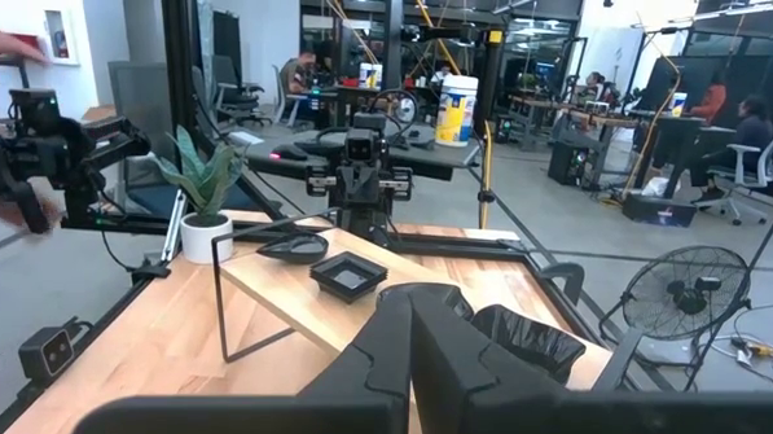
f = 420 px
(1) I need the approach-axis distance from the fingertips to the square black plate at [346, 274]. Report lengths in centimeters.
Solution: 32.0cm
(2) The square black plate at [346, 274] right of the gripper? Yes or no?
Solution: no
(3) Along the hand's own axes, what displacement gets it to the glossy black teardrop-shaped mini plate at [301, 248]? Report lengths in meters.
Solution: left by 0.096m; down by 0.136m; forward by 0.375m
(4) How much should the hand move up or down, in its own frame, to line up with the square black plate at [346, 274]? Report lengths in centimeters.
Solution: down by 14.4cm
